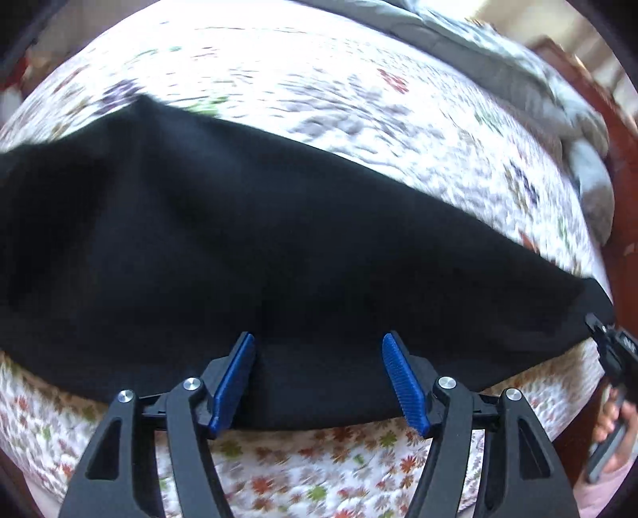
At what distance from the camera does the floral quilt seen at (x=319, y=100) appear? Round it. 0.21 m
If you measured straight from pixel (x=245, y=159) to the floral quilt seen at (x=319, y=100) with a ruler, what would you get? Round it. 0.13 m
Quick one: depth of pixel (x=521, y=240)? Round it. 0.22 m
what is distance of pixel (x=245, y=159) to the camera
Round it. 0.14 m
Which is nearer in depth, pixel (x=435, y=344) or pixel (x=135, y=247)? pixel (x=135, y=247)
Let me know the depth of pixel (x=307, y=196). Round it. 0.14 m
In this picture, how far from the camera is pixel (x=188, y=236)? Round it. 0.13 m
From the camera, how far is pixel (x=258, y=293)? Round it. 0.13 m
